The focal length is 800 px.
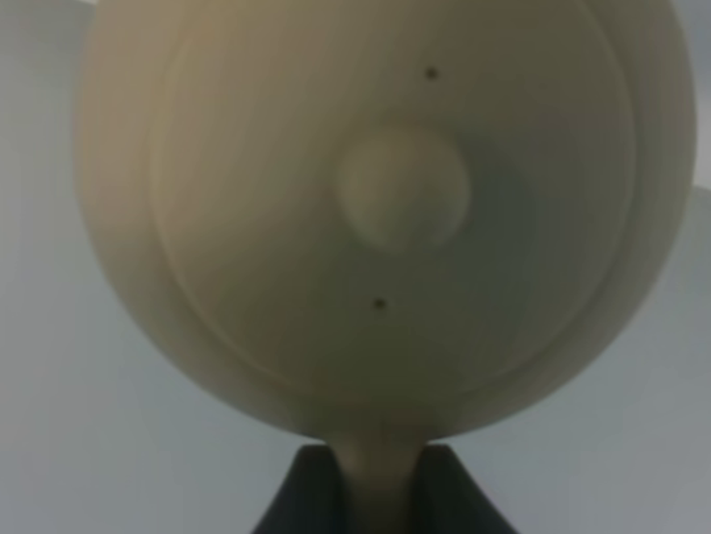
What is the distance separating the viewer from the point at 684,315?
11.12 inches

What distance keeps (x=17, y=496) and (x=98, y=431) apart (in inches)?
1.59

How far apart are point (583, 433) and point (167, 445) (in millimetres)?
151

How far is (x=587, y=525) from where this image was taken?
287mm

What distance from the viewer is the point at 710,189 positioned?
273mm

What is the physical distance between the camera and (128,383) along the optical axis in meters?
0.293

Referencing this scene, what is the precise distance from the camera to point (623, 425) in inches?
11.13

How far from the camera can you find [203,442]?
0.294m

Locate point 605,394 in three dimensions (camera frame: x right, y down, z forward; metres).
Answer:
(0.089, 0.045, 0.283)

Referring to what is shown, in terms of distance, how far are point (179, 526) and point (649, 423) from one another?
0.573 feet

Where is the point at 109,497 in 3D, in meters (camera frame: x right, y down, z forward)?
(-0.091, 0.085, 0.301)

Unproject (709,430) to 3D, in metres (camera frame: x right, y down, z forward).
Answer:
(0.125, 0.058, 0.281)

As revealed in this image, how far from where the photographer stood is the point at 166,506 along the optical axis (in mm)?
299

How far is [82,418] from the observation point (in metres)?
0.298

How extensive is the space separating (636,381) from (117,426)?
188 mm

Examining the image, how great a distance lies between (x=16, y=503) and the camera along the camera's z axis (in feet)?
0.998

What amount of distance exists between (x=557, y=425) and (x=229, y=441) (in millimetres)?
118

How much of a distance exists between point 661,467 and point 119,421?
19.6 centimetres
